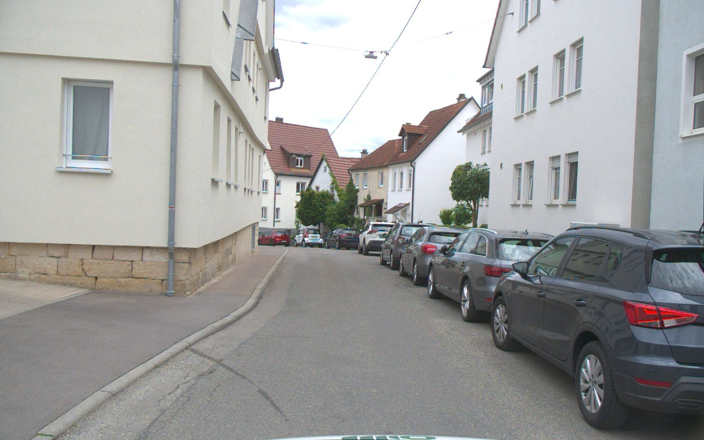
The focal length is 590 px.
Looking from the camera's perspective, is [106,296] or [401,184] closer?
[106,296]

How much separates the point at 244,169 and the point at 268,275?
3965 mm

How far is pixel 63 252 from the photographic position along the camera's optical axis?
10061mm

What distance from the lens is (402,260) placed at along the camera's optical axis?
17.4 metres

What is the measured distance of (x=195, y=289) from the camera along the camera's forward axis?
428 inches

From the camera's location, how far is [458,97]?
43888mm

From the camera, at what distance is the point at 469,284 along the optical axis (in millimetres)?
9286

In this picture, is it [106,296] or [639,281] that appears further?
[106,296]

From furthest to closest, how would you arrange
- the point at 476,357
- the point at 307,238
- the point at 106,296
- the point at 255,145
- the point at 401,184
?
the point at 307,238 → the point at 401,184 → the point at 255,145 → the point at 106,296 → the point at 476,357

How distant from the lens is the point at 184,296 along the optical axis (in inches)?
406

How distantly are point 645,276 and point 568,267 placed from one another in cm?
128

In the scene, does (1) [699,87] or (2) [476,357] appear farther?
(1) [699,87]

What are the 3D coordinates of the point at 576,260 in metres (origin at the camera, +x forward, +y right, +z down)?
(5.60, 2.07, 0.39)

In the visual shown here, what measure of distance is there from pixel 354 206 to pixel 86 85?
4172 centimetres

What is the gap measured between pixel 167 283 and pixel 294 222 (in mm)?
55643

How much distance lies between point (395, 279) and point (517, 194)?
6486 mm

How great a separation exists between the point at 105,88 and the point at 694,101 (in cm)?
1033

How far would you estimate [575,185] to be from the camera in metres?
15.6

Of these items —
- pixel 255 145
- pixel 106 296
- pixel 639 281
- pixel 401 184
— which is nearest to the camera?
pixel 639 281

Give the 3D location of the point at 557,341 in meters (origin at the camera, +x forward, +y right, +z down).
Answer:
(5.60, 1.89, 1.13)

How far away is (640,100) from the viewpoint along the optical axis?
1226cm

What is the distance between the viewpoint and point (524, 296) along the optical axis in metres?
6.61

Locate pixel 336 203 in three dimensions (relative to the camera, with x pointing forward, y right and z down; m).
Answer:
(55.66, -2.01, -1.14)
